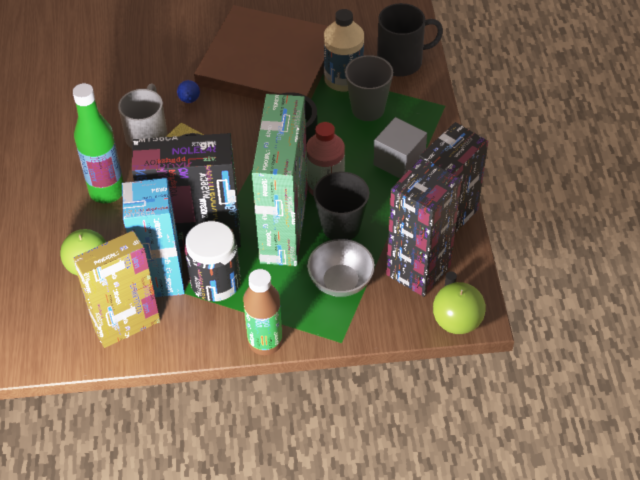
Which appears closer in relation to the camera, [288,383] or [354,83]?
[354,83]

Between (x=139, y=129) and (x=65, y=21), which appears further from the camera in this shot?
(x=65, y=21)

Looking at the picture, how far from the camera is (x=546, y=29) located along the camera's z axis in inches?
128.23

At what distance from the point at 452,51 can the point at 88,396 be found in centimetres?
138.7

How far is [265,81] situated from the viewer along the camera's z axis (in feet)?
6.74

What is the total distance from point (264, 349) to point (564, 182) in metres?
1.41

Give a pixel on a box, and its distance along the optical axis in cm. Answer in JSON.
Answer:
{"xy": [280, 179], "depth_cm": 167.8}

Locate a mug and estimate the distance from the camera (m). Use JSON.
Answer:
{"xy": [407, 44], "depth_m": 2.038}

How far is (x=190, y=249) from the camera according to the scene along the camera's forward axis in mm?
1724

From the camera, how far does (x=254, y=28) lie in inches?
84.15

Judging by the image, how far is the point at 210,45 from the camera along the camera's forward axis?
6.927 feet

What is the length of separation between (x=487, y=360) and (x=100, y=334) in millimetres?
1128

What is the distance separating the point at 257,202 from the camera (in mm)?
1725

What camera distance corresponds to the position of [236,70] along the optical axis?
2.07m

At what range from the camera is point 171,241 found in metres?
1.70

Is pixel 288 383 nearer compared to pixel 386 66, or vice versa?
pixel 386 66

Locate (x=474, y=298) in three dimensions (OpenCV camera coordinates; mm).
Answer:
(227, 86, 1717)

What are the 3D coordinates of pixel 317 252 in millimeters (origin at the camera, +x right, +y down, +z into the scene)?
(-4, 19, 1816)

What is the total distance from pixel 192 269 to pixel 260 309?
0.16m
